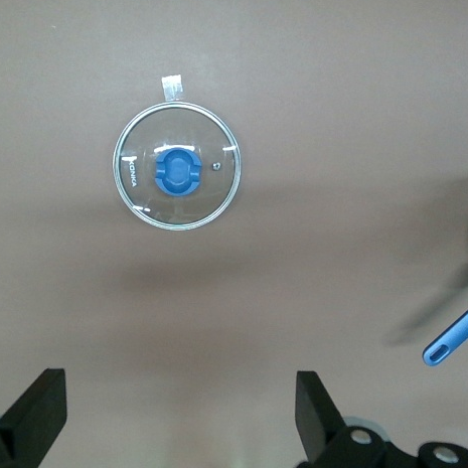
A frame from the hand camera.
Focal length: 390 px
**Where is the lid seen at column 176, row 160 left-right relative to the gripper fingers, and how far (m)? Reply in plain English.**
Laterally, the lid seen at column 176, row 160 lies away from the gripper tips by 0.028 m left.

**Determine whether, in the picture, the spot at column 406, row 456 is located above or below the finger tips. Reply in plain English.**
In the picture, the spot at column 406, row 456 is below the finger tips.

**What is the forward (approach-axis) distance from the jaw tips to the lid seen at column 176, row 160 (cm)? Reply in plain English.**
In the gripper's forward direction, the gap from the tips to the lid seen at column 176, row 160 measures 32.9 cm.

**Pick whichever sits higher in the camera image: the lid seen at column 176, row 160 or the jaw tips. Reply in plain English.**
In the camera image, the lid seen at column 176, row 160 appears higher than the jaw tips.

